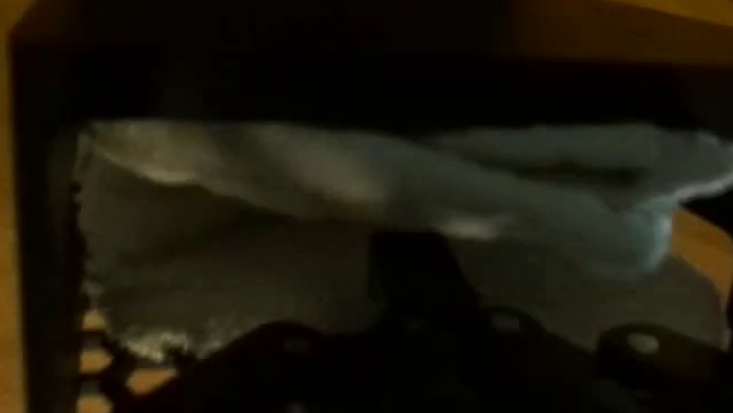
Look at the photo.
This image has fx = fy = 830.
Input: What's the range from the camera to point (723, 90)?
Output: 13 cm.
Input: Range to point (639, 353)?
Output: 12 cm.
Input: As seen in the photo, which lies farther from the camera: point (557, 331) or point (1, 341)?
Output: Point (1, 341).
